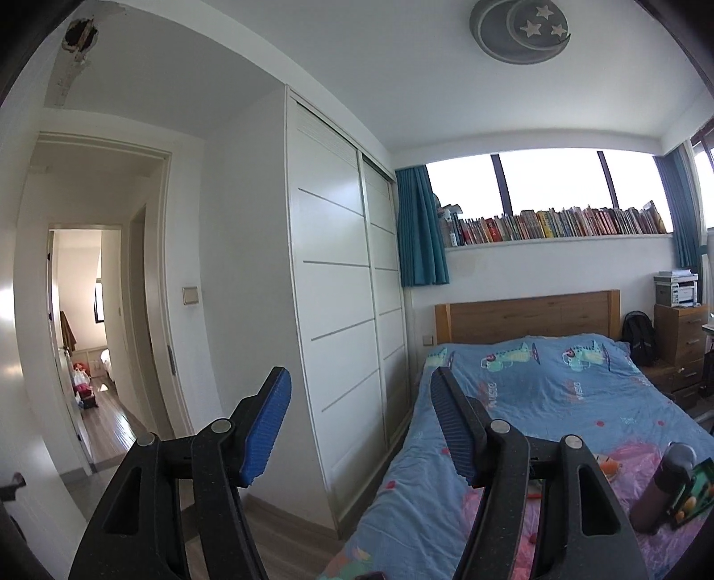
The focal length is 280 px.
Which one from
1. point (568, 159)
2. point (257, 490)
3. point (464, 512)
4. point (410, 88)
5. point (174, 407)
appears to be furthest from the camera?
point (568, 159)

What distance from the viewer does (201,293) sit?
1.123 m

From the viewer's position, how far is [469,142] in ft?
6.009

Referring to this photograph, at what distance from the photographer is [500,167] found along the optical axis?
1898mm

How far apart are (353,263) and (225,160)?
0.810 meters

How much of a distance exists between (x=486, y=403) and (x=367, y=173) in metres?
1.583

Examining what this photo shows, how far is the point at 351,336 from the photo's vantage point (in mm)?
1257

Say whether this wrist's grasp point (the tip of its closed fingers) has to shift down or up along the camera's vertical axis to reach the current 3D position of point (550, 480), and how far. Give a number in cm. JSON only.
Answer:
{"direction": "down", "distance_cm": 1.8}

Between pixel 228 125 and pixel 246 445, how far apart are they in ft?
4.842

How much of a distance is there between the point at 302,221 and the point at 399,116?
125.6cm

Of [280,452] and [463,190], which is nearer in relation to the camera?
[280,452]

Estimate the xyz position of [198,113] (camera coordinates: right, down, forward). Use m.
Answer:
(-0.754, -0.891, 0.902)

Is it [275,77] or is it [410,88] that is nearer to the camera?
[275,77]

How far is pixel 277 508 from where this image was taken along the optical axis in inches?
40.56

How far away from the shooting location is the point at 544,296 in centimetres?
168.4

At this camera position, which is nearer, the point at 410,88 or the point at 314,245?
the point at 314,245

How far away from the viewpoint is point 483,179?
1.986 m

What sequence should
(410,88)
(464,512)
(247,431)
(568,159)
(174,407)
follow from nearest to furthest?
(247,431) → (464,512) → (174,407) → (410,88) → (568,159)

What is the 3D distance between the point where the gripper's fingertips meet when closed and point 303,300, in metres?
0.841

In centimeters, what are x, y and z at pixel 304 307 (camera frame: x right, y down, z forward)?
(-18.6, 2.1, 94.6)

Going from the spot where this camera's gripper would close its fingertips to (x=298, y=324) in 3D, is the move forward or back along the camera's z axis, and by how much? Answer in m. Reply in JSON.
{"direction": "forward", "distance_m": 0.778}

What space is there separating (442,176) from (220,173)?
180.8 cm

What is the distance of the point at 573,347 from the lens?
127.8cm

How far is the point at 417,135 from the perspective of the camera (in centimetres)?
182.9

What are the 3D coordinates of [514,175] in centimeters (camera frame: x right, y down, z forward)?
(132.2, -106.8, 186.4)

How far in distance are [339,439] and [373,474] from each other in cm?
47.5

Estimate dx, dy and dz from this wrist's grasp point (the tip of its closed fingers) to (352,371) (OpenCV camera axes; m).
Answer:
(-0.025, 0.287, 1.106)
